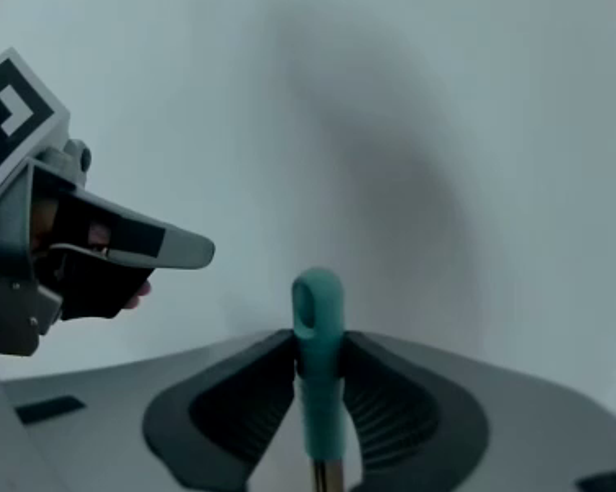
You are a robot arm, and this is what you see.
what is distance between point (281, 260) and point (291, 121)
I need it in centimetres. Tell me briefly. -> As the crow flies, point (281, 260) to point (291, 121) is 16.3 centimetres.
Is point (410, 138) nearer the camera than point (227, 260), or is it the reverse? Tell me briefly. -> Comparing how far point (410, 138) and point (227, 260) are from the camera, the nearer is point (410, 138).
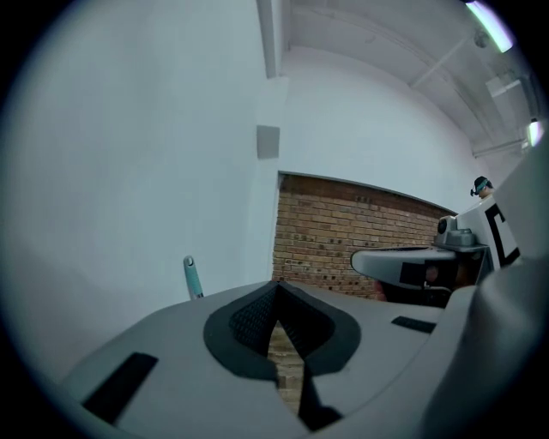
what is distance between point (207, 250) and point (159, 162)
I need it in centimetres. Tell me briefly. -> As the crow flies, point (207, 250) to point (159, 162) is 28.2 centimetres.
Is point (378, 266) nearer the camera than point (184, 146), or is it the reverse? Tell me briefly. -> Comparing how far point (378, 266) and point (184, 146) are from the camera, the nearer is point (378, 266).
